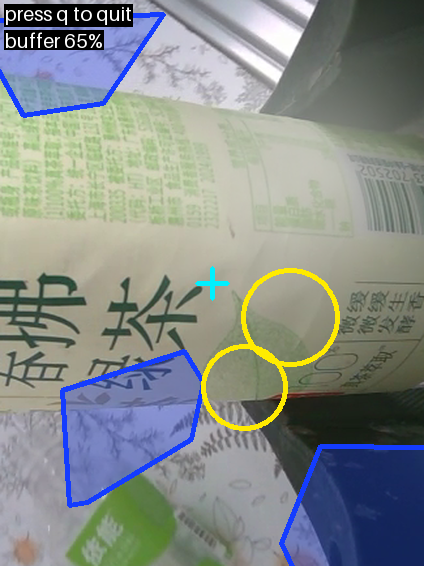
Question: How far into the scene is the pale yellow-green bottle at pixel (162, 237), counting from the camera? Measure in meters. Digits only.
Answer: 0.070

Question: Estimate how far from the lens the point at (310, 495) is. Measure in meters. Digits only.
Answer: 0.090

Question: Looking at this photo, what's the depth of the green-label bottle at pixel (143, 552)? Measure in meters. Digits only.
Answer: 0.261

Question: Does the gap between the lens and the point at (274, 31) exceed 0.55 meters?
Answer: no

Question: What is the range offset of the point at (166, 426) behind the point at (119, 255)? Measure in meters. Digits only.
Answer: 0.256

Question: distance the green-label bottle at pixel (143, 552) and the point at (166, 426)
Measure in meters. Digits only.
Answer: 0.079

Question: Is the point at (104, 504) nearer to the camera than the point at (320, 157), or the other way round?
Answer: point at (320, 157)

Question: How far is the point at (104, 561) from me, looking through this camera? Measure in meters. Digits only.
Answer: 0.263

